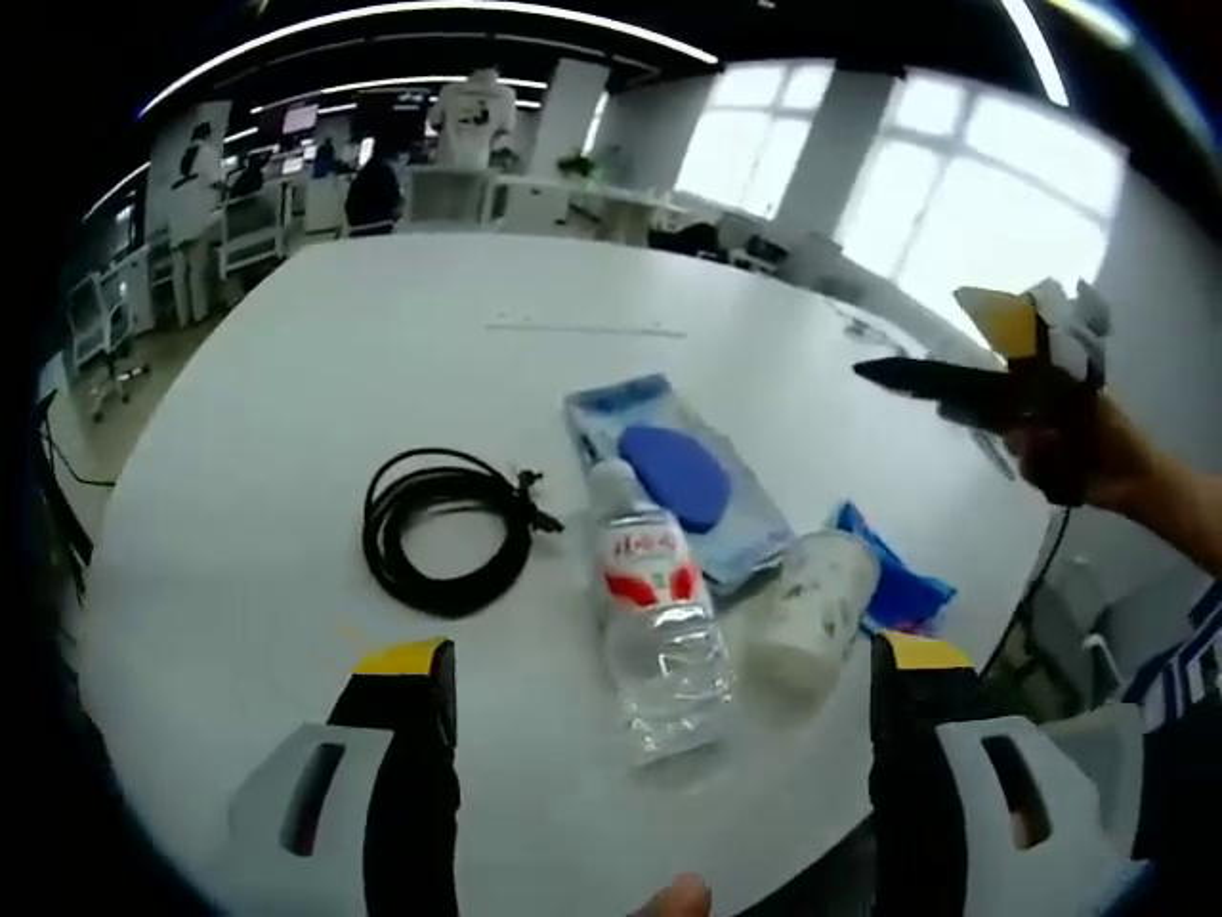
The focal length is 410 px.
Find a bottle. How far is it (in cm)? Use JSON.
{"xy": [663, 644], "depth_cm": 16.8}
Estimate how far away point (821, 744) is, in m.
0.188
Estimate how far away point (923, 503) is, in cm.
43.4
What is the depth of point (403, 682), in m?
0.073
